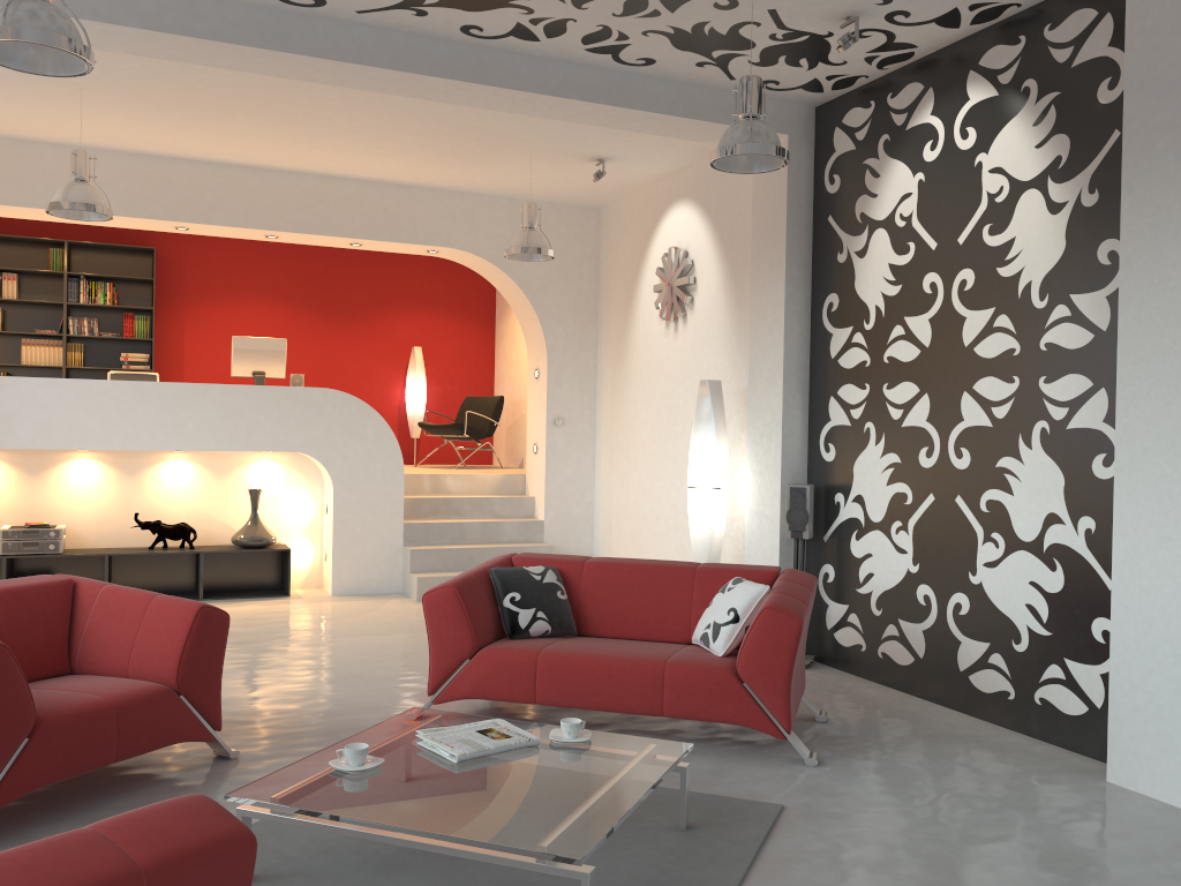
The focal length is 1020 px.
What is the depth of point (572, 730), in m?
3.667
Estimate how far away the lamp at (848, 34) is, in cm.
510.3
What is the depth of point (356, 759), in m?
3.320
